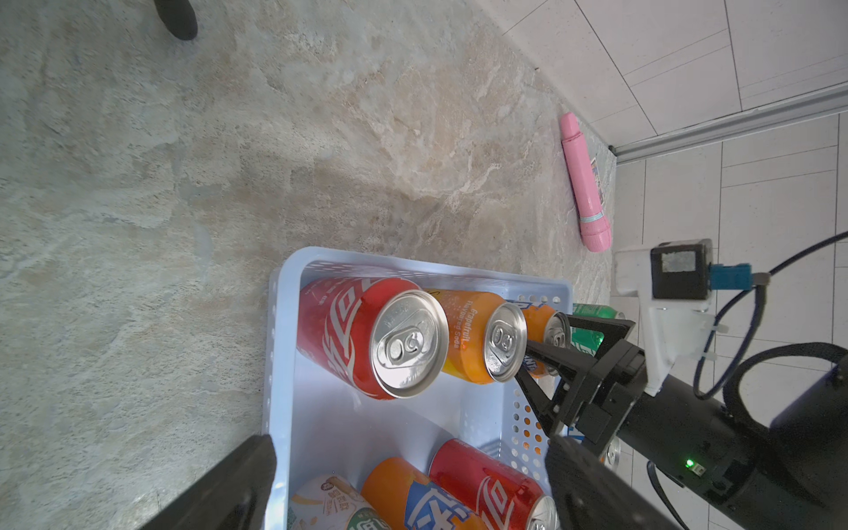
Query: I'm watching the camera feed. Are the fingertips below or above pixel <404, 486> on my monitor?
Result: Above
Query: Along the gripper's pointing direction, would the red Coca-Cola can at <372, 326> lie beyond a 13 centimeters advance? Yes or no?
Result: No
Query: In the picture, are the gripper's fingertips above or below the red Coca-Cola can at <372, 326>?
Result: Below
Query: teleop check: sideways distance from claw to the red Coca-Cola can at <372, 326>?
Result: Left by 2 centimeters
